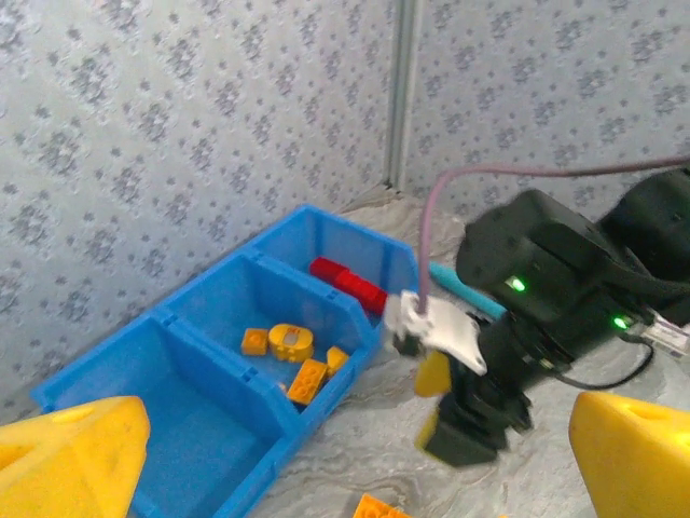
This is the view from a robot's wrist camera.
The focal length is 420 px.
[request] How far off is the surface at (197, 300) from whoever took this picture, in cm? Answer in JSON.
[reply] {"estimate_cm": 57.8}
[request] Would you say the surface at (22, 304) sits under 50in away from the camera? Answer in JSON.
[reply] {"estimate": true}
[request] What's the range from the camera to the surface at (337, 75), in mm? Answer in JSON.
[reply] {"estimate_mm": 767}
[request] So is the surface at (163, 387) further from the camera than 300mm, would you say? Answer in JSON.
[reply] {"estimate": true}
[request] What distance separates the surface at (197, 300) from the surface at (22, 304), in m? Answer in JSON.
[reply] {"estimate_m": 0.199}
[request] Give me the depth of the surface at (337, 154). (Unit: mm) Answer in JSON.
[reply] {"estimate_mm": 866}
